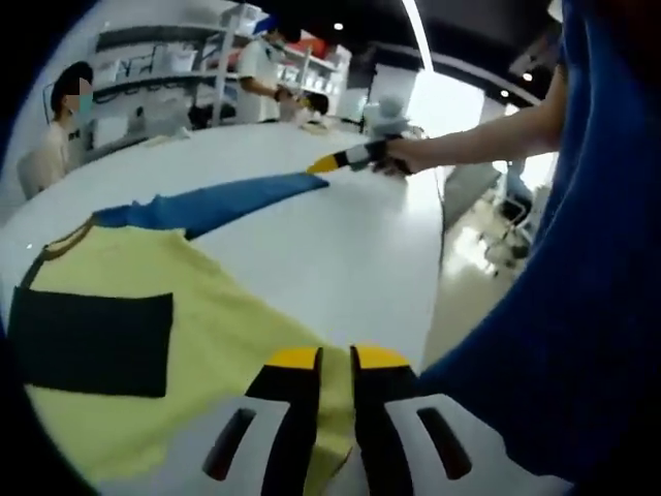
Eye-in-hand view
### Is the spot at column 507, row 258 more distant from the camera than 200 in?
no

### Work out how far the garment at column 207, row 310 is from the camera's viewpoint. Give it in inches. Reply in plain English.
Roughly 6.0 in from the viewpoint.

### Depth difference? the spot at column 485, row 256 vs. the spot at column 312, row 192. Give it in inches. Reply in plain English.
The spot at column 485, row 256 is farther by 75.1 in.

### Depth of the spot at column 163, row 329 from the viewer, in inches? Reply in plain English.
Roughly 4.9 in from the viewpoint.

